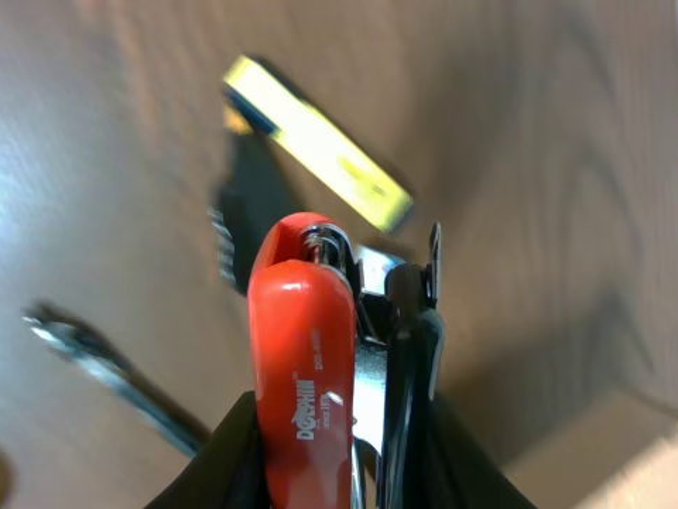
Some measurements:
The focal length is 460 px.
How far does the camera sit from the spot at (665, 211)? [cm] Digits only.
33.7
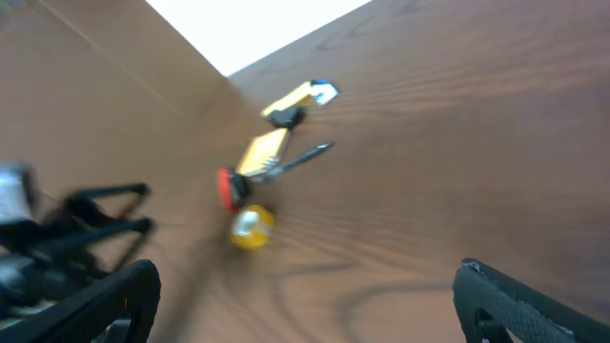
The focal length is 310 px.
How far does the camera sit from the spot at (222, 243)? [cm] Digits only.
44.2
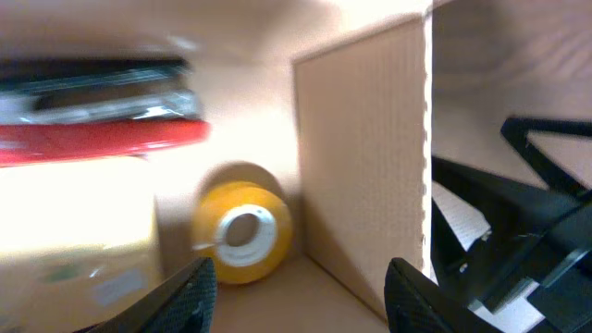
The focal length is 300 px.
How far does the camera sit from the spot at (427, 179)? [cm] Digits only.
11.6
